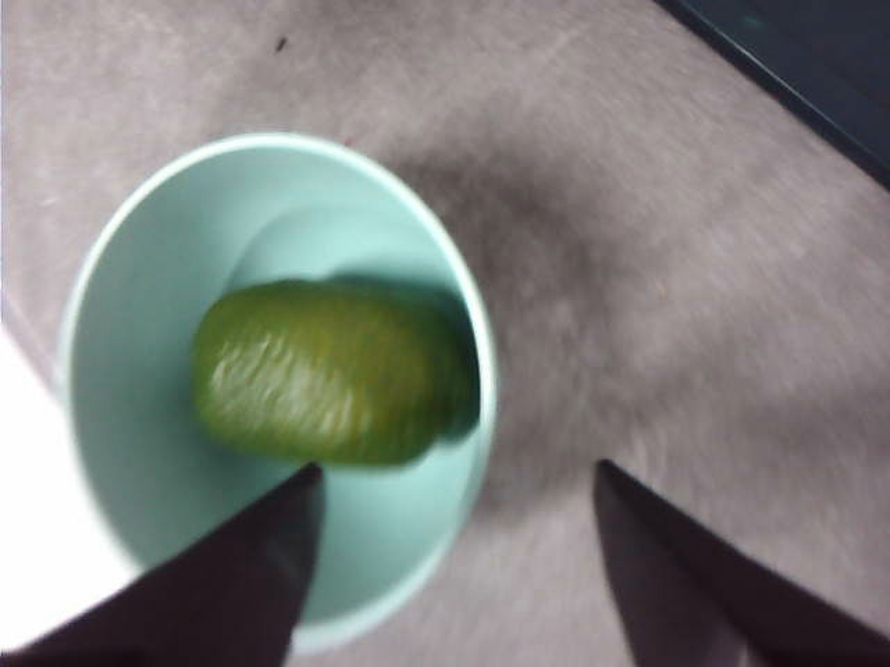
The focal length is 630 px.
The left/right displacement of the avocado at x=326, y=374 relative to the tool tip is 3.3cm to the left.
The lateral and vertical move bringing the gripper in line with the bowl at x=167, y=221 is 7.8cm to the left and 3.9cm up.
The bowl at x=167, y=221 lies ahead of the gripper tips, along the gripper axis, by 6.5cm.
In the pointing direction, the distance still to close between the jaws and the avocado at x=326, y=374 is 3.4cm.
